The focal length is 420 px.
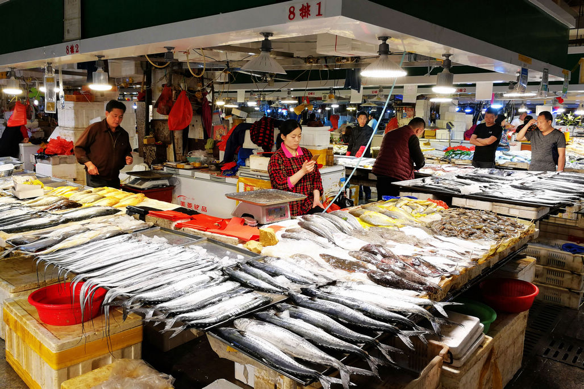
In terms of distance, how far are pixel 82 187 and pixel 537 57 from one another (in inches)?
234

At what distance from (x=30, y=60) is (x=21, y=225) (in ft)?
7.32

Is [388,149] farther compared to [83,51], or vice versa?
[388,149]

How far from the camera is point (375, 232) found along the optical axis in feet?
12.3

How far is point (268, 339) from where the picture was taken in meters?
1.86

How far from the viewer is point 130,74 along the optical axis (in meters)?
10.4

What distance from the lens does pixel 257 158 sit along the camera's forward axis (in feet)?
25.3

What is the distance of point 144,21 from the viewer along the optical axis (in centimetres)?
352

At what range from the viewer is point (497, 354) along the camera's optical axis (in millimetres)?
3334

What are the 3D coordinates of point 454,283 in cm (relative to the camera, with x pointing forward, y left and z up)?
(283, -110, -61)

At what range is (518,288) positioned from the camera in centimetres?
404

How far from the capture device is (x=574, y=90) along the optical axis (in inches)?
347

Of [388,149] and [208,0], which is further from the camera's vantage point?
[388,149]

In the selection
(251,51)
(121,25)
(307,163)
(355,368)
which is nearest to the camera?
(355,368)

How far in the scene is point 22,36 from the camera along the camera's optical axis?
499 centimetres

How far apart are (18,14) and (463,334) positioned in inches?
231

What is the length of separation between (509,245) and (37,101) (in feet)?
52.0

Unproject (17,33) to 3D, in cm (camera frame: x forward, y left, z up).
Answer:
(507, 333, 195)

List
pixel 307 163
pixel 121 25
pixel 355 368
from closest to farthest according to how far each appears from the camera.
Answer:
pixel 355 368, pixel 121 25, pixel 307 163

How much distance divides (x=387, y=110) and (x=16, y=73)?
23687 millimetres

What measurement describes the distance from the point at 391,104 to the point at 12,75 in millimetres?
18969

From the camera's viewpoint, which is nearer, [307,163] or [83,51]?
[83,51]

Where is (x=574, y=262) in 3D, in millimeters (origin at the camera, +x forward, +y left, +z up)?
(5281, -3580, -863)
